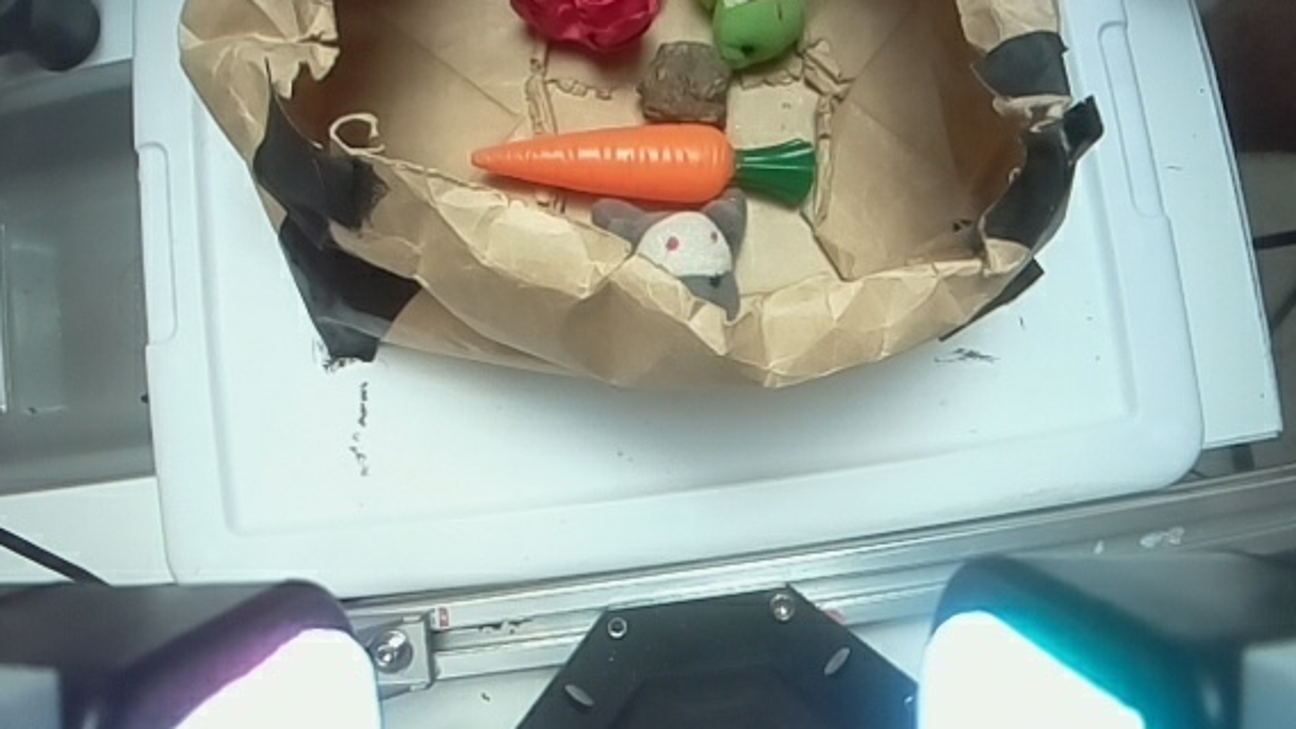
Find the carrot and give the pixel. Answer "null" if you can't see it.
(x=618, y=160)
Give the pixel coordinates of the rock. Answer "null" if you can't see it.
(x=684, y=85)
